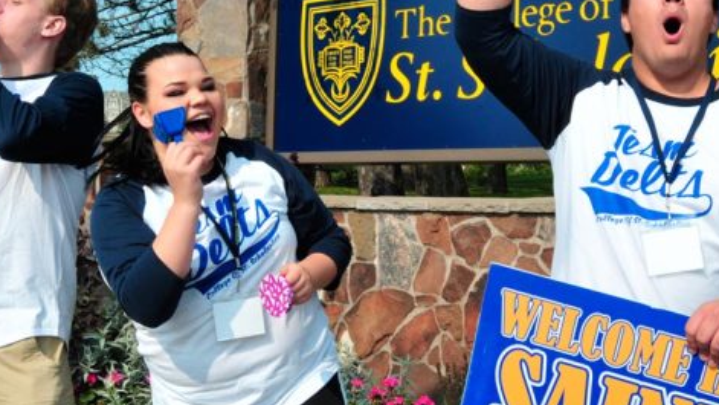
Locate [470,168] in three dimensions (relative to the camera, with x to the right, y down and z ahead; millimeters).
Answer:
(2862, -849, 26582)

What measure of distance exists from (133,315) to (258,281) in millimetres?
324

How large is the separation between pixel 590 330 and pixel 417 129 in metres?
4.06

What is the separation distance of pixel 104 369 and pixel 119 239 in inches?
161

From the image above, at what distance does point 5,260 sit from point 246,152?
0.68m

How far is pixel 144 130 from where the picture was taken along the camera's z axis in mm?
2528

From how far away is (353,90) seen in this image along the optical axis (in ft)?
20.5

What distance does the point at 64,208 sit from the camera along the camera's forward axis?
9.27 feet

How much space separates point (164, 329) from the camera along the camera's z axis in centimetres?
243

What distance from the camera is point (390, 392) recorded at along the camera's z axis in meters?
5.49

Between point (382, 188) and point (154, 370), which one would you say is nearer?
point (154, 370)

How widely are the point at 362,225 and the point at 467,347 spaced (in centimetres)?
100

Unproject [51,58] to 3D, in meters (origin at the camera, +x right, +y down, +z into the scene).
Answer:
(-0.85, -0.39, 2.91)

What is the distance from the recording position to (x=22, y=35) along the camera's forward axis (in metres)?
2.84

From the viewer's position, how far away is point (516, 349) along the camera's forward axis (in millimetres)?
2052

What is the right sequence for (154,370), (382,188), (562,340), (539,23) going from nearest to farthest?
(562,340), (154,370), (539,23), (382,188)

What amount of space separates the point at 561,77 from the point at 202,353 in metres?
1.02

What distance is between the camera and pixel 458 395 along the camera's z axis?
565 cm

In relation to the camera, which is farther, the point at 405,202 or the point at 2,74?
the point at 405,202

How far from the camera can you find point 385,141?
6.11 metres

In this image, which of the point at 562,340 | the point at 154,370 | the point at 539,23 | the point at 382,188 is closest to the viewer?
the point at 562,340

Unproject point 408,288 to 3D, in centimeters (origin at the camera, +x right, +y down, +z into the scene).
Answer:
(28, 50, 597)

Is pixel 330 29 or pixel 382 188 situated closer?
pixel 330 29
